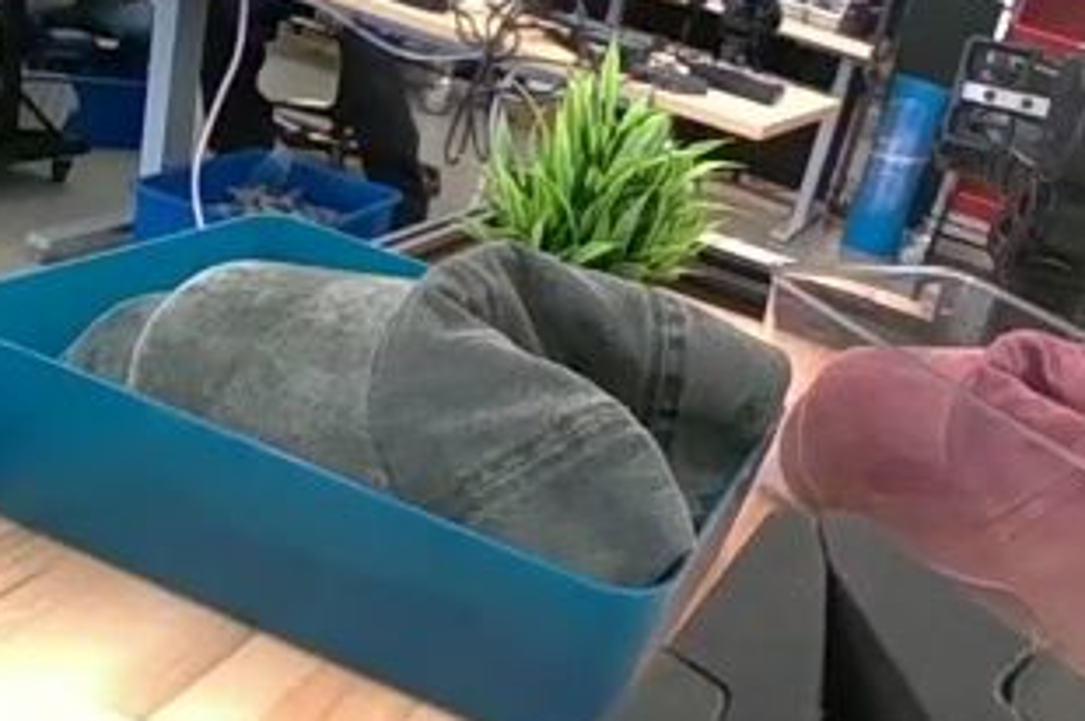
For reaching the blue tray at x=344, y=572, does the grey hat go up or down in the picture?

down

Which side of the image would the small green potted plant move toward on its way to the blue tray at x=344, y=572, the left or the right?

left

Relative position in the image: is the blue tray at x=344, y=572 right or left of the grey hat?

left

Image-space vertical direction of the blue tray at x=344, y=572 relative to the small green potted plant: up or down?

down

